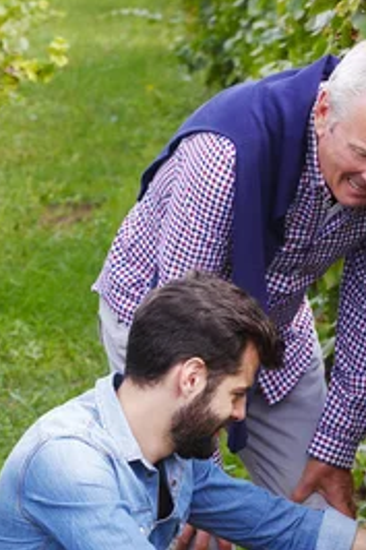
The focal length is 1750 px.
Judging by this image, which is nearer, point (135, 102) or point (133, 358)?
point (133, 358)

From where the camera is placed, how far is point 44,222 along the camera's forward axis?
10.1m

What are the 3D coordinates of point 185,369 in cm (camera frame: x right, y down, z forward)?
(0, 18, 333)

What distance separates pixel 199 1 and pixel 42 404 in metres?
5.81

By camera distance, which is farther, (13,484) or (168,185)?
(168,185)

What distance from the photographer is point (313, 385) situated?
4205 millimetres

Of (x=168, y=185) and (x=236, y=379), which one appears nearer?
(x=236, y=379)

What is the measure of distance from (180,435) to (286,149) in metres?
0.72

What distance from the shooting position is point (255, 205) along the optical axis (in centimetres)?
372

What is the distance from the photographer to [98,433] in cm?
337

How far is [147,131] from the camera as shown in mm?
12601

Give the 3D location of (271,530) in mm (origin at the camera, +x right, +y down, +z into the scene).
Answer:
(189, 542, 3698)

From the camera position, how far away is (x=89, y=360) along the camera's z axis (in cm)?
745

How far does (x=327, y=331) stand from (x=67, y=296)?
320 cm

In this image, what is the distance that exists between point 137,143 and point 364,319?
8101mm

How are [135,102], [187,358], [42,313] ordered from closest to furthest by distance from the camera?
[187,358] → [42,313] → [135,102]

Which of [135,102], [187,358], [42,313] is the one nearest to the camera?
[187,358]

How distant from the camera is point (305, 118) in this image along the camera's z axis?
3757 mm

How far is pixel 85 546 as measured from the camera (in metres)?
3.24

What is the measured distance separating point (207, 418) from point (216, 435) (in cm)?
7

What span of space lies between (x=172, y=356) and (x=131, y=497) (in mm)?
294

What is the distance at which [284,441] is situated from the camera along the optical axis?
418cm

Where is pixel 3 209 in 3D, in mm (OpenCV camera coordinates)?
(-1028, -370, 10114)
